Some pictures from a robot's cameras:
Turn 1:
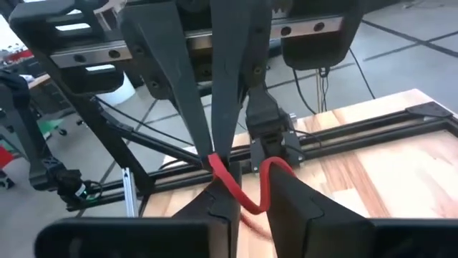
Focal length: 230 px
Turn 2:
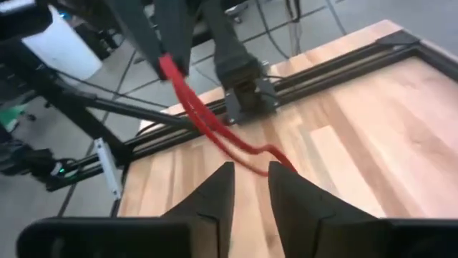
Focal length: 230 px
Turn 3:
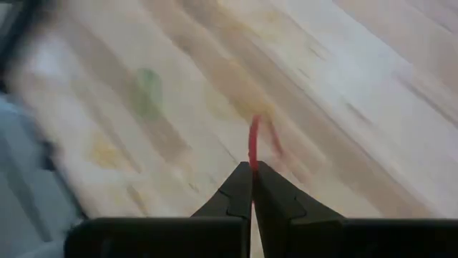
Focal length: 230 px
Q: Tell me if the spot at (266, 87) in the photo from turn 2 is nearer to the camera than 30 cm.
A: no
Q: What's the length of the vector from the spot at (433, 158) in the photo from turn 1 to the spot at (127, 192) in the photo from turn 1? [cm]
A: Close to 67.4 cm.
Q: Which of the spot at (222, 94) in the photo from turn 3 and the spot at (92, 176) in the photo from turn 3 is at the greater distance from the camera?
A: That's the spot at (92, 176) in the photo from turn 3.
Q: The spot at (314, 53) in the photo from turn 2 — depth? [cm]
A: Roughly 63.5 cm.
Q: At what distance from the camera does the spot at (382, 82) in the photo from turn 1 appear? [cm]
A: 230.0 cm or so.
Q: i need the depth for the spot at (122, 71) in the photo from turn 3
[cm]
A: Estimated at 38.6 cm.
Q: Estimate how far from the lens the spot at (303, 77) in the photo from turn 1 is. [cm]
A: Around 278.4 cm.
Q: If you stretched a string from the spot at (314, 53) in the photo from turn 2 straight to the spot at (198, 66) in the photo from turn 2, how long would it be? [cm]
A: Approximately 233.7 cm.
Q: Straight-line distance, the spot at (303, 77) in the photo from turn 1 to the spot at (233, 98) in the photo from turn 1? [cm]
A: About 289.4 cm.
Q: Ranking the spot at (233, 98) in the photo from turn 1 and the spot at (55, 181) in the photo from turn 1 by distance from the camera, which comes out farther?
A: That would be the spot at (55, 181) in the photo from turn 1.
